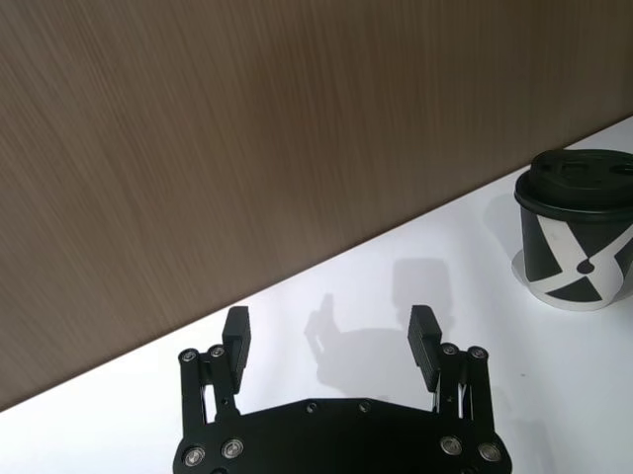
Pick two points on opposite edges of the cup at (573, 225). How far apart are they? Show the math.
Actual size ≈ 12.1 cm
Endpoints: (573, 150), (573, 309)
Size in the image = 309 - 150 = 159 px
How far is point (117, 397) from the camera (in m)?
0.324
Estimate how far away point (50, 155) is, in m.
0.288
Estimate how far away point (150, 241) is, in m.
0.348
